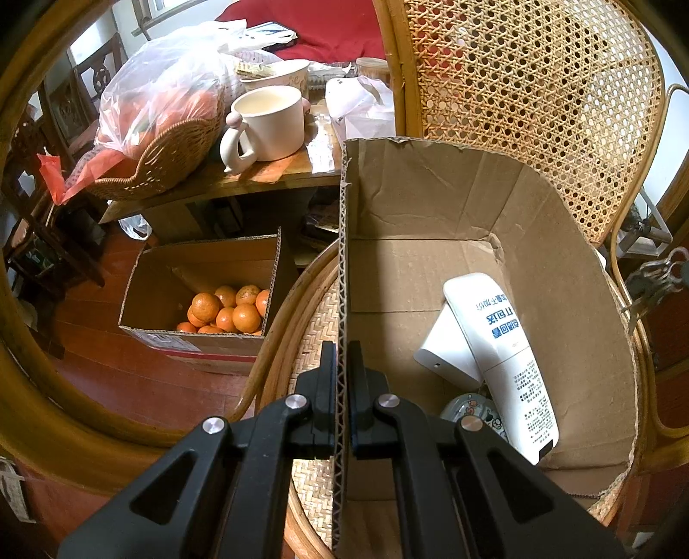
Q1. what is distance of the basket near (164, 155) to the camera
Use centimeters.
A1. Roughly 24.1 centimeters from the viewpoint.

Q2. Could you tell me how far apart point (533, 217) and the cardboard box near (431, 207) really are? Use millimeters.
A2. ~91 millimeters

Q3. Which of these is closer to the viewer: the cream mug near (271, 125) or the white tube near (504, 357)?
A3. The white tube, I think.

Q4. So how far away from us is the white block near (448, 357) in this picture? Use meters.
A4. Roughly 0.157 meters from the viewpoint.

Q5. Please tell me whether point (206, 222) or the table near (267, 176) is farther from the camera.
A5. The farther one is point (206, 222).

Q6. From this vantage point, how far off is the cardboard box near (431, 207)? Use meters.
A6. 0.215 meters from the camera.

